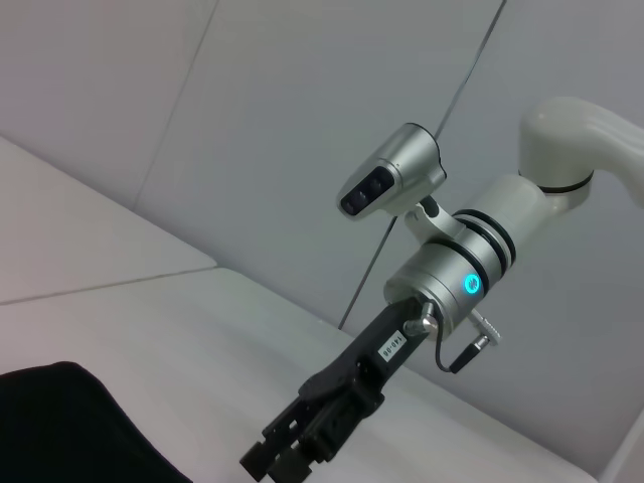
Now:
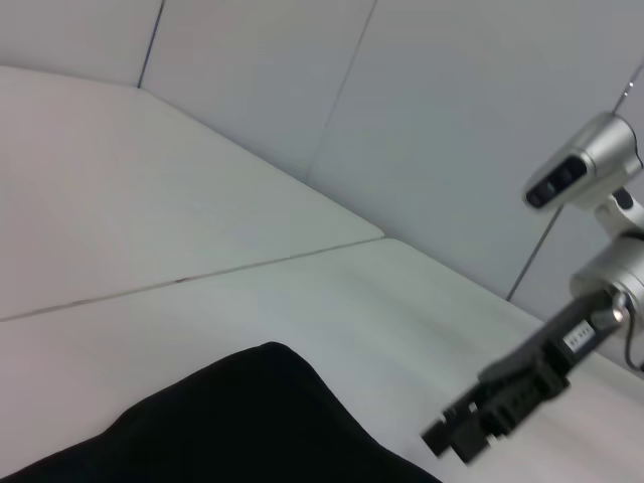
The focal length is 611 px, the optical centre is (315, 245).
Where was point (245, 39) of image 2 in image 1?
[66, 58]
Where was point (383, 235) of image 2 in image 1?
[216, 265]
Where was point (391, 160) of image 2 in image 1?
[225, 188]
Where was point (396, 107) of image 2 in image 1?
[228, 134]
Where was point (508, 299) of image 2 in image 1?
[340, 327]
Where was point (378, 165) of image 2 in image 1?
[211, 193]
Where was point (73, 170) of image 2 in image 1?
out of view
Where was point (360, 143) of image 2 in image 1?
[192, 170]
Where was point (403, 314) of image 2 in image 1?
[227, 343]
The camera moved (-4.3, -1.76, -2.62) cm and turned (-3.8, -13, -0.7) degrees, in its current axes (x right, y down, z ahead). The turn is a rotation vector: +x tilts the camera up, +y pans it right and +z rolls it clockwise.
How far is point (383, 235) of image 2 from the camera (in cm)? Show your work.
Same point in image 1: (216, 265)
Lens distortion: small
Corrected for the turn = (216, 265) rotated by (3.8, 13, 0.7) degrees = (356, 224)
Disparity in x = 356 − 383 = -27 px
Pixels from centre = 356 − 315 = 41 px
Depth = (focal length × move right − pixels from centre × move ahead) / disparity = (611 × (-4.3) − 41 × (-2.62)) / (-27) = (-2627.3 − (-107.42)) / (-27) = -2519.88 / (-27) = 93.3 cm
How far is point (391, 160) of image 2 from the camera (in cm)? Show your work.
Same point in image 1: (225, 188)
Lens distortion: small
Corrected for the turn = (225, 188) rotated by (3.8, 13, 0.7) degrees = (365, 147)
Disparity in x = 365 − 391 = -26 px
Pixels from centre = 365 − 315 = 50 px
Depth = (focal length × move right − pixels from centre × move ahead) / disparity = (611 × (-4.3) − 50 × (-2.62)) / (-26) = (-2627.3 − (-131)) / (-26) = -2496.3 / (-26) = 96.0 cm
